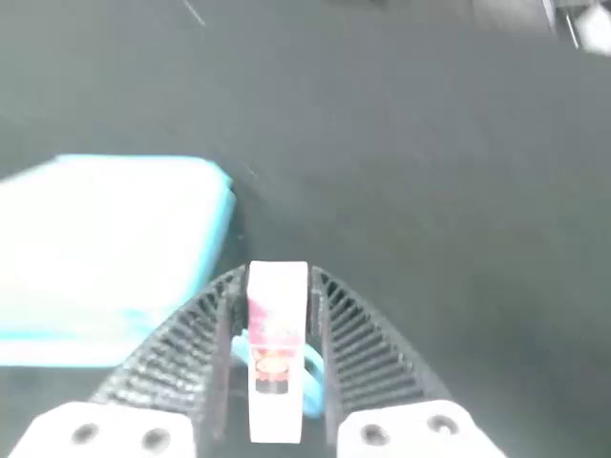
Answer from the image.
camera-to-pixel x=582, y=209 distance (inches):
12.4
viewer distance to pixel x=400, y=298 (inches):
11.8
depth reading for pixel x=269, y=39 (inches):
16.6
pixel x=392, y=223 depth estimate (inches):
12.7
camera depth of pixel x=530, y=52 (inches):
15.1
